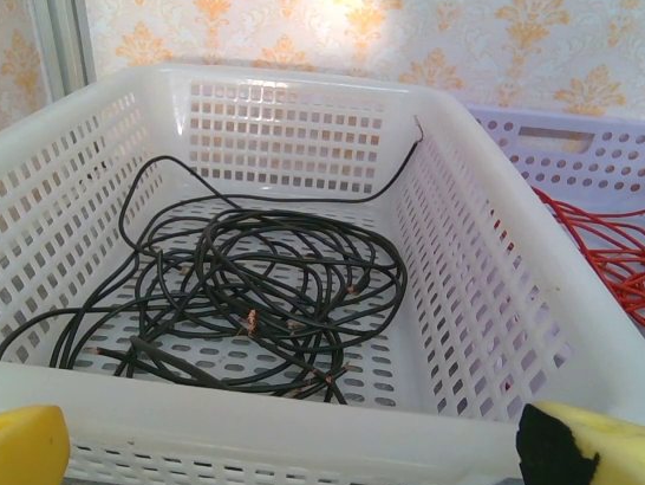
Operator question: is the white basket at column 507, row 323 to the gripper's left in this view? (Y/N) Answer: N
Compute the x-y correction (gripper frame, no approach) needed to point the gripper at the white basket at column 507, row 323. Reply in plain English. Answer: In the gripper's frame, pointing the fingers straight at the white basket at column 507, row 323 calls for a shift of 88 mm to the right and 32 mm down.
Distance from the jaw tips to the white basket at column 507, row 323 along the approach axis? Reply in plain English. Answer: The fingertips would come level with the white basket at column 507, row 323 after a forward move of 86 mm.
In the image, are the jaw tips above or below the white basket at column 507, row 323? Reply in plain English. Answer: The jaw tips appear below the white basket at column 507, row 323 in the image.
